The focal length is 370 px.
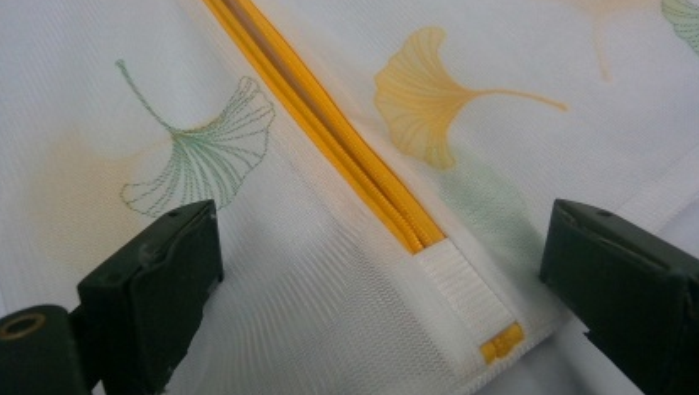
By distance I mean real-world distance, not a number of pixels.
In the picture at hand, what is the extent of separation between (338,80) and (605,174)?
9.0 centimetres

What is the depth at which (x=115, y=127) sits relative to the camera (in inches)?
4.76

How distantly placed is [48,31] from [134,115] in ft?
0.191

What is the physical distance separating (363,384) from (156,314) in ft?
0.144

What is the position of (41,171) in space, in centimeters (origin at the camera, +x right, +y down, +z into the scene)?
(-9.8, -0.8, 11.5)

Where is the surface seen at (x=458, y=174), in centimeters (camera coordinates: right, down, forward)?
(3.3, -0.7, 11.2)

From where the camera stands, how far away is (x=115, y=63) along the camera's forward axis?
0.132 m

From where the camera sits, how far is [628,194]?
0.359ft

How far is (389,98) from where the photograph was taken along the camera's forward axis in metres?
0.122

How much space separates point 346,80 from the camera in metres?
0.126

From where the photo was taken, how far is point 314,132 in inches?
4.62

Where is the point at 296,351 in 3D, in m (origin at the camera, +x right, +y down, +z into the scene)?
(-0.012, 0.034, 0.081)

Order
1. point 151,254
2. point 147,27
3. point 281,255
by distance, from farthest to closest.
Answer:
point 147,27
point 281,255
point 151,254

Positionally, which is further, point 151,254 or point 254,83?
point 254,83

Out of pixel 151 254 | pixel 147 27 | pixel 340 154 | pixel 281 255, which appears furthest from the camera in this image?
pixel 147 27

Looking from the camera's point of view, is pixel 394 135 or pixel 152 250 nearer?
pixel 152 250

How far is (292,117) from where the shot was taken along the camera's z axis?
12.0 cm

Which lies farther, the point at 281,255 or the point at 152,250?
the point at 281,255

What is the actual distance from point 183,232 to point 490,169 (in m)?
0.088

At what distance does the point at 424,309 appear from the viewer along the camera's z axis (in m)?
0.081

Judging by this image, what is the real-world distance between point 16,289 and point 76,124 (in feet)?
0.188

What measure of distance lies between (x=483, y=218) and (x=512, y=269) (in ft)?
0.073

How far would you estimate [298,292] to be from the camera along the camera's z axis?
86 mm
